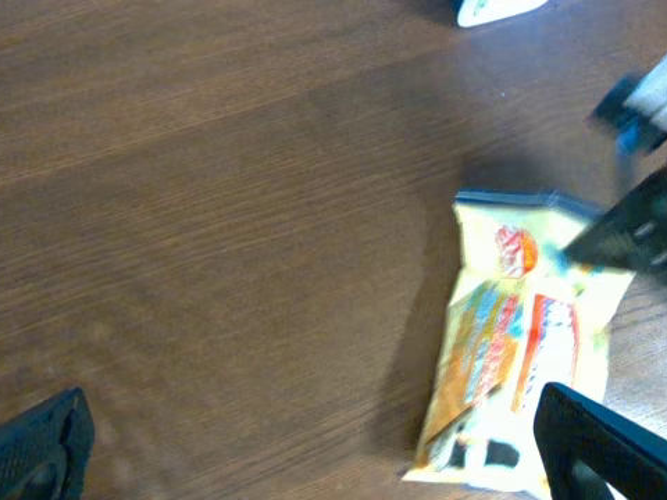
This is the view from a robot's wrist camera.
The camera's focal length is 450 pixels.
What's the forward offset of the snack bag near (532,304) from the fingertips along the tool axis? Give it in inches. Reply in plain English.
Depth-wise, along the approach, the snack bag near (532,304) lies in front of the fingers by 8.2 in.
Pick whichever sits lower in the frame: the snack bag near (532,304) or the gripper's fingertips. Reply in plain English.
The gripper's fingertips are lower in the frame.
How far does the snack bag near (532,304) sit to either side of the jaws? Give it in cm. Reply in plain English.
The left/right gap between the gripper fingers and the snack bag near (532,304) measures 15.7 cm right.
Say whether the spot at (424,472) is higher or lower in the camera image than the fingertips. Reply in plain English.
In the camera image, the spot at (424,472) appears lower than the fingertips.
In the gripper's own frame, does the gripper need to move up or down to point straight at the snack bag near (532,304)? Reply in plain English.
In the gripper's own frame, the vertical direction toward the snack bag near (532,304) is down.
